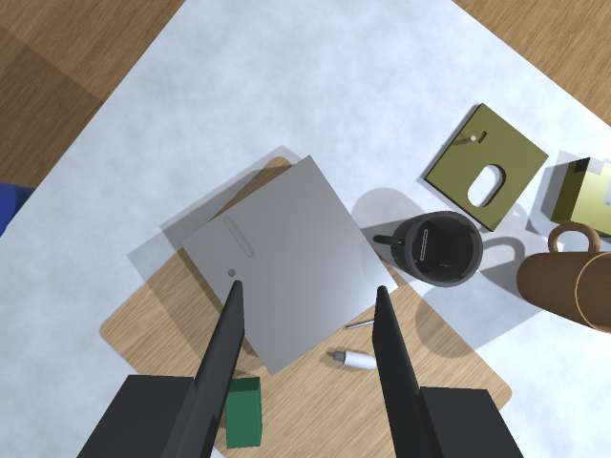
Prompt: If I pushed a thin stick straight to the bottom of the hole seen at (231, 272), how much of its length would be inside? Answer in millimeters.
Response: 6

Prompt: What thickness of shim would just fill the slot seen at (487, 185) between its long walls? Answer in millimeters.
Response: 34

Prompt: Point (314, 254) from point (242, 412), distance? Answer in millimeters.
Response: 201

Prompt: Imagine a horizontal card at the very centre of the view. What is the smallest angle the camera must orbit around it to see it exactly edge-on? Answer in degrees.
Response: 87

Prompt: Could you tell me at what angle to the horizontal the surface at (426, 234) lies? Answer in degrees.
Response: 0

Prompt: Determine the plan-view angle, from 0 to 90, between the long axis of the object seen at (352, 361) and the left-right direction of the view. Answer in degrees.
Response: 13

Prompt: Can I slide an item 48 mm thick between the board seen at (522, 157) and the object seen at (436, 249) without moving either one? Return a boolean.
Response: False

